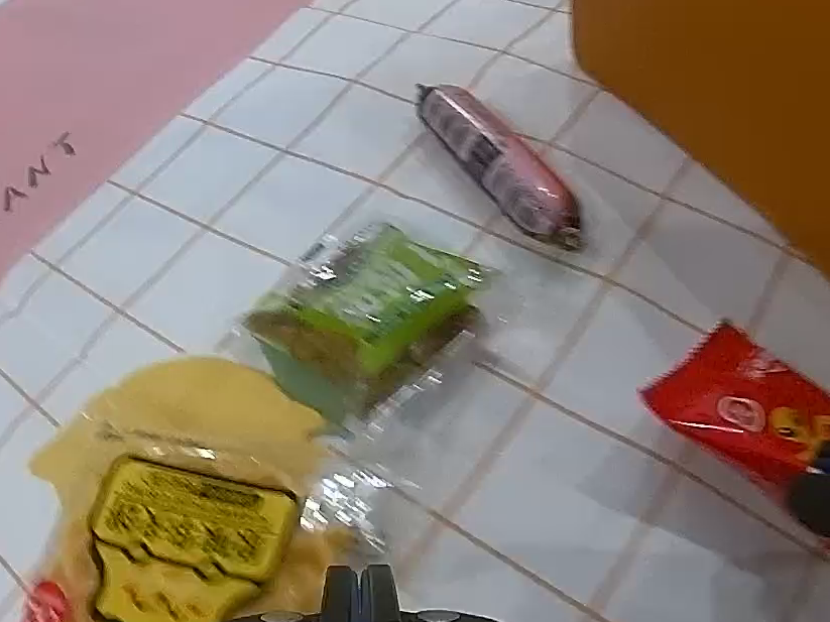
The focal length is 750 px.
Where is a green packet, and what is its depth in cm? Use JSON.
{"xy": [373, 318], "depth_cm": 20.9}
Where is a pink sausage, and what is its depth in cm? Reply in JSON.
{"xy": [499, 166], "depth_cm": 24.6}
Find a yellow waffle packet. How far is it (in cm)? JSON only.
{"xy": [182, 509], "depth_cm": 19.3}
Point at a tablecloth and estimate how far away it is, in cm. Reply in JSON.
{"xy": [81, 66], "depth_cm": 38.2}
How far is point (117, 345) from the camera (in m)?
0.265
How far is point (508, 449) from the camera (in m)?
0.216
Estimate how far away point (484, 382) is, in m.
0.228
